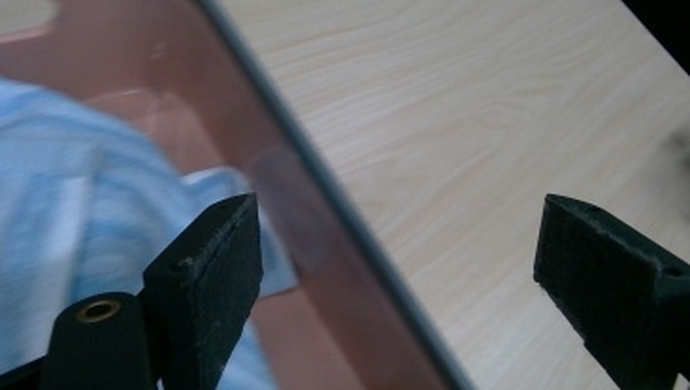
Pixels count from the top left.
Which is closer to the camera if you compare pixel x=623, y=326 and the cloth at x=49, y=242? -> pixel x=623, y=326
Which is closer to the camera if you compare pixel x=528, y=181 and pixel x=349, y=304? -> pixel x=349, y=304
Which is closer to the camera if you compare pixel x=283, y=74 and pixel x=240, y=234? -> pixel x=240, y=234
